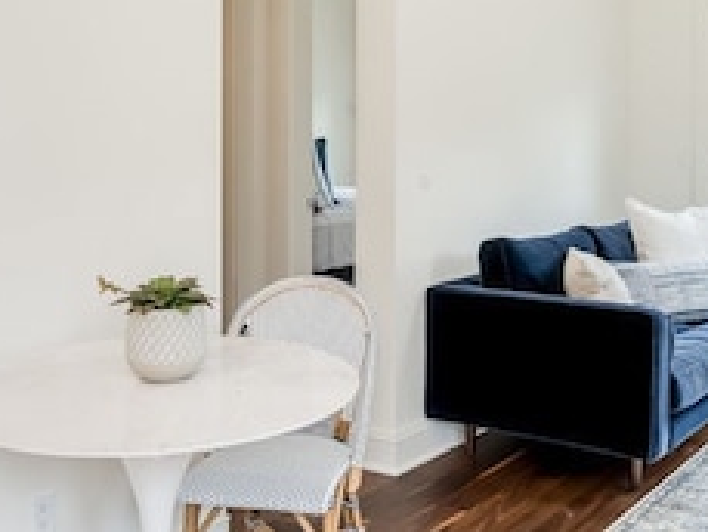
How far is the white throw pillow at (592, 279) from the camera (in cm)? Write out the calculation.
Edge pixels: (562, 286), (627, 286)
Physical span ≈ 25.8 cm
Apparent span = 627 - 562 = 65 px
Focal length ≈ 1010 px
Depth = focal length × physical span / apparent span = 1010 × 25.8 / 65 = 400.9 cm
